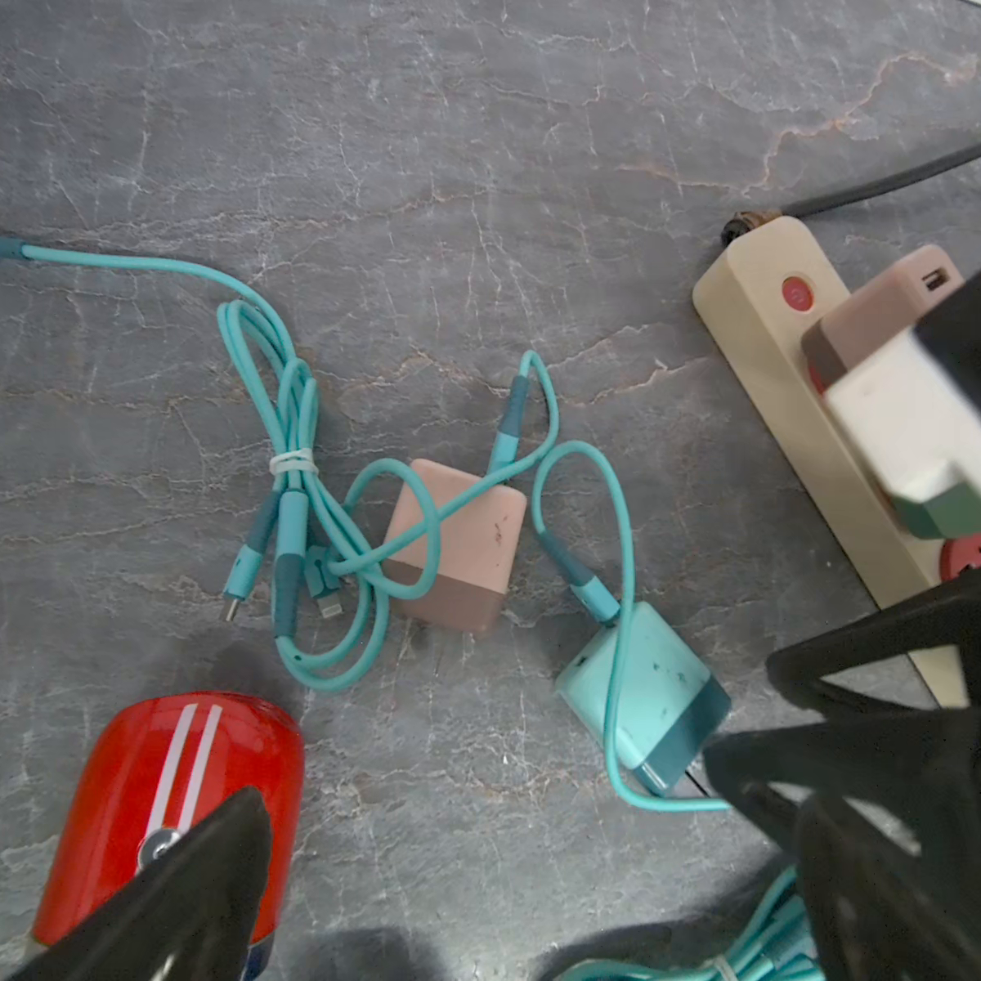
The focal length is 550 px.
Could you estimate how far the wooden power strip at (767, 291) is from the camera? Use meters. Roughly is fine. -> 0.22
To aim the TCP right at the wooden power strip at (767, 291), is that up or down in the image? -> up
How far is the blue rounded socket block at (674, 703) from where the fingertips are? Use meters. Roughly is fine. -> 0.10
How far should you strafe to line up with the wooden power strip at (767, 291)? Use meters. Roughly is fine. -> 0.09 to the right
